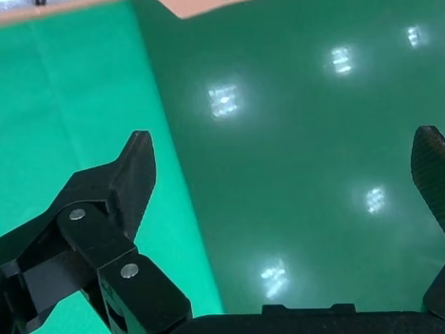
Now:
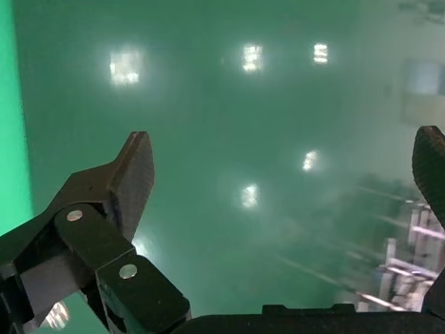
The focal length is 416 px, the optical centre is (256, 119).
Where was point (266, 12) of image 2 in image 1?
[368, 2]
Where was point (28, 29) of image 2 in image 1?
[164, 73]
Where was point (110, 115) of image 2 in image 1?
[249, 140]
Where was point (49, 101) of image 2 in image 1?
[195, 138]
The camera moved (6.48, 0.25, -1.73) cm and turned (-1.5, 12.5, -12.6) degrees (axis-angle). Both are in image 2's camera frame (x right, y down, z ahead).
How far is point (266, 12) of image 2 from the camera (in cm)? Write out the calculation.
Match in image 1: (368, 2)
Lens distortion: small
Without the rotation = (368, 2) rotated by (1.5, -12.5, 12.6) degrees = (299, 12)
Parallax in x = 299 - 266 = 33 px
Pixels from centre = 299 - 256 = 43 px
Depth = (focal length * move right - pixels from centre * move ahead) / parallax = (416 * 6.48 - 43 * (-1.73)) / 33 = (2695.68 - (-74.39)) / 33 = 2770.07 / 33 = 83.9 cm
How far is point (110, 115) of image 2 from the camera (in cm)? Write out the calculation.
Match in image 1: (249, 140)
Lens distortion: small
Without the rotation = (249, 140) rotated by (1.5, -12.5, 12.6) degrees = (154, 117)
Parallax in x = 154 - 110 = 44 px
Pixels from centre = 154 - 256 = -102 px
Depth = (focal length * move right - pixels from centre * move ahead) / parallax = (416 * 6.48 - (-102) * (-1.73)) / 44 = (2695.68 - 176.46) / 44 = 2519.22 / 44 = 57.3 cm
